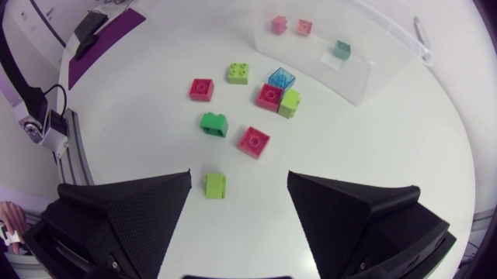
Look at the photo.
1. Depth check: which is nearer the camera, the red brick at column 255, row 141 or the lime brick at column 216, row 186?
the lime brick
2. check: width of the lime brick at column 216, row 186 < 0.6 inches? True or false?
false
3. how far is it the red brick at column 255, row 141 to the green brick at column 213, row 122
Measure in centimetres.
approximately 6 centimetres
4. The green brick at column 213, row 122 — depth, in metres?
approximately 0.23 metres
